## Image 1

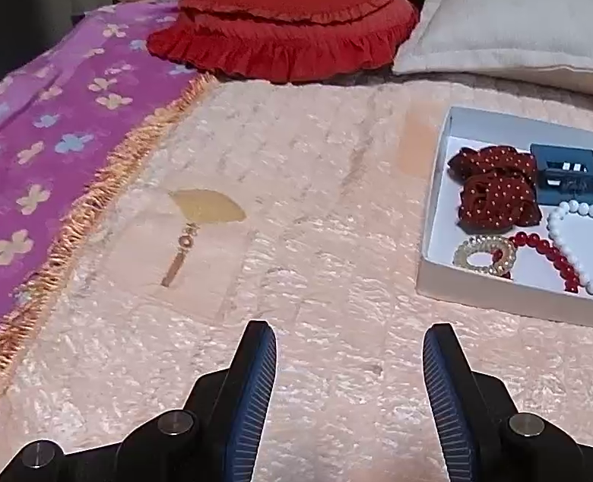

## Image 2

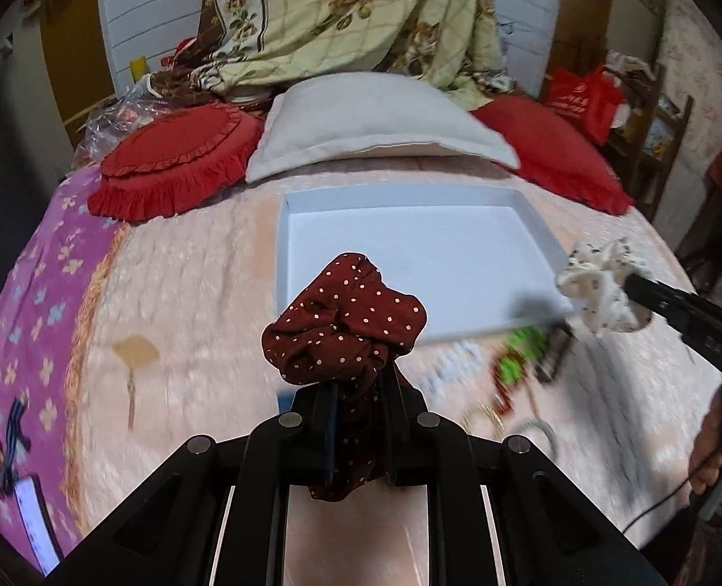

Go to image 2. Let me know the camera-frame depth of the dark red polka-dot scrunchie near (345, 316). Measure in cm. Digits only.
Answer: 10.3
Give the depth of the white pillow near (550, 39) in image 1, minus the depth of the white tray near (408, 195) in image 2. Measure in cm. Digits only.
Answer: 6.3
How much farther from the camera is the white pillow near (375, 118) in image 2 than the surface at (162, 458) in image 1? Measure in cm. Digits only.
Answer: 31.1
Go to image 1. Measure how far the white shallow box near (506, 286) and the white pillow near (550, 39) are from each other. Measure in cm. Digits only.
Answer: 34.8
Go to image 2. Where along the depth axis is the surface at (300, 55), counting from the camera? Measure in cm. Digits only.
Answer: 64.3
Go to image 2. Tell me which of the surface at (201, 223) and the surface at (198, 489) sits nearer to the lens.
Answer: surface at (198, 489)
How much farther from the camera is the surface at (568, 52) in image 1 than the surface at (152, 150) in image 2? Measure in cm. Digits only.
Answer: 8.3
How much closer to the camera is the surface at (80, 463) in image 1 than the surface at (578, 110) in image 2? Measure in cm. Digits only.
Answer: 70.0
